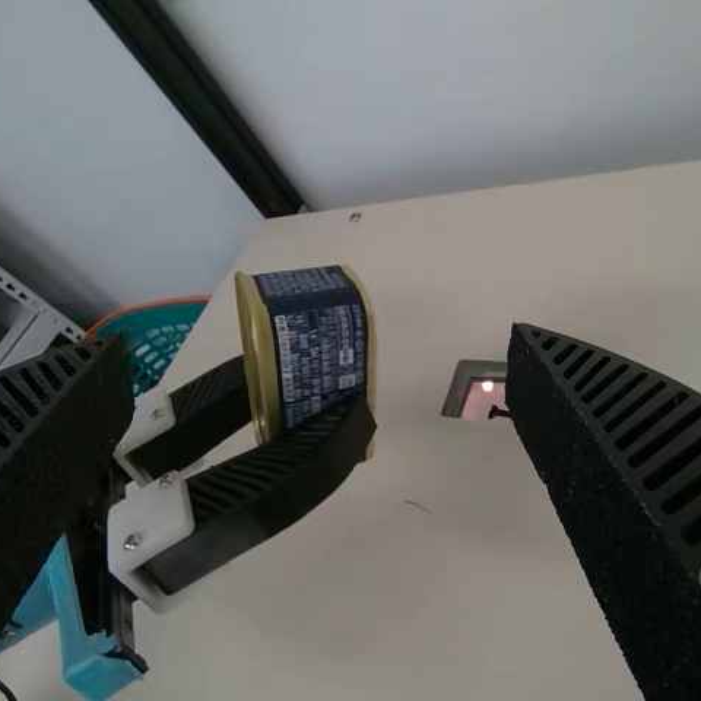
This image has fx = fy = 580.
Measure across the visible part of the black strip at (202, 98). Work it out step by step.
Real size ≈ 5.1 cm
Endpoints: (183, 115), (218, 86)
Size in pixels = sqrt((218 - 183)^2 + (115 - 86)^2) = 45 px
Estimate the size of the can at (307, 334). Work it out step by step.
Real size ≈ 6.0 cm
Endpoints: (300, 269), (317, 412)
Size in pixels = sqrt((317 - 300)^2 + (412 - 269)^2) = 144 px
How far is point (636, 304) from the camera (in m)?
0.398
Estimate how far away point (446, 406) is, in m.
0.432
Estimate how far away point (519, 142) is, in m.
0.544
